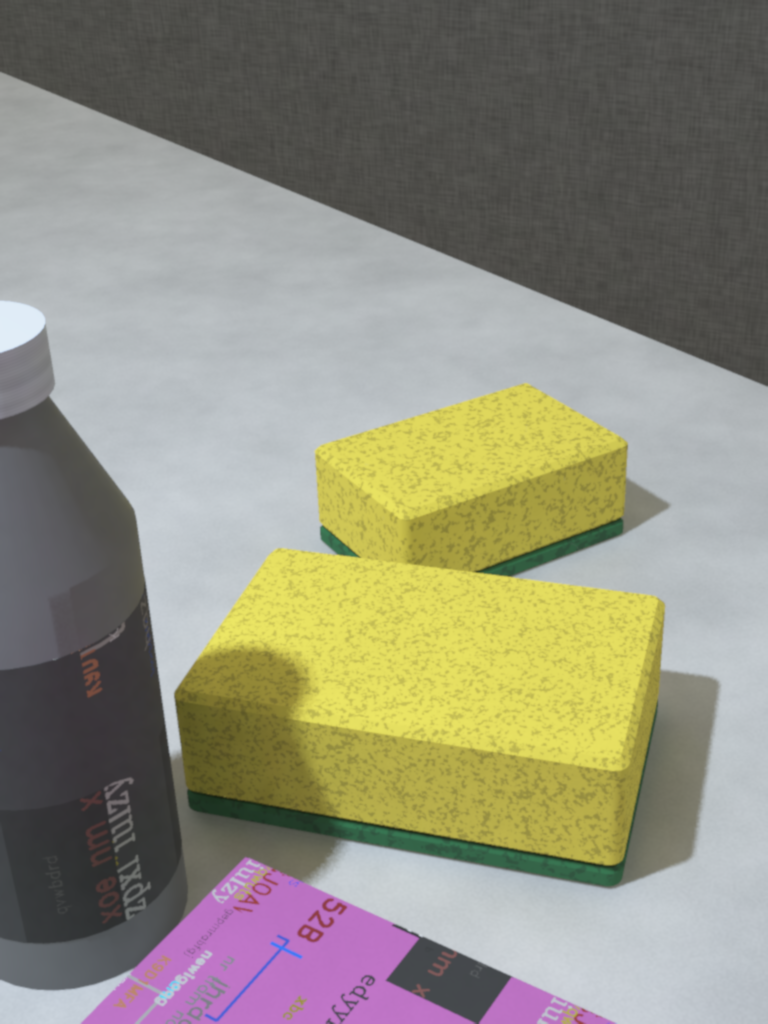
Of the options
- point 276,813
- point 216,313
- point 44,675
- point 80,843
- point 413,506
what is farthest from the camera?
point 216,313

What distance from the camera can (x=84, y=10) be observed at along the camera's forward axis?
2.99 m

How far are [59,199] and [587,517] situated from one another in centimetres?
48.9

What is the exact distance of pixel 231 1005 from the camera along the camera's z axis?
10.82 inches

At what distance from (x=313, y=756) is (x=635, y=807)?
8.4 cm

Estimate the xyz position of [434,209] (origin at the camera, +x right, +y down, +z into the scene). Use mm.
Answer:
(101, -602, 2847)

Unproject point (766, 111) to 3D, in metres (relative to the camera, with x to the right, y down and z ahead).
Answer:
(0.662, -0.693, 2.473)

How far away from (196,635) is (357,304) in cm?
27.8

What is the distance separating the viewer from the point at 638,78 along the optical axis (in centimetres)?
254.5

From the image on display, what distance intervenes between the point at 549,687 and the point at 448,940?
0.07 meters

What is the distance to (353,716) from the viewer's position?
0.35m

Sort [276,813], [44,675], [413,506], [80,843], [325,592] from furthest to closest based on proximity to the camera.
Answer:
[413,506]
[325,592]
[276,813]
[80,843]
[44,675]

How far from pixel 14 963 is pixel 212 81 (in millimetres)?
2806

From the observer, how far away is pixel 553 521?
0.47m

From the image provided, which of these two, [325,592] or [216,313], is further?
[216,313]

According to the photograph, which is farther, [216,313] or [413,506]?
[216,313]

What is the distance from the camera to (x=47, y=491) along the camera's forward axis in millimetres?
277

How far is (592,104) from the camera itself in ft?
8.54

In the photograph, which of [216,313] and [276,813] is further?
[216,313]

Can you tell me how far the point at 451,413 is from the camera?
49.4cm

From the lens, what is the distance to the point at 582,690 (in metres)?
0.35

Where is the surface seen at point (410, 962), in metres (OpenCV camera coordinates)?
(0.005, 0.089, 0.282)

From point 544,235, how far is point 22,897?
2562mm
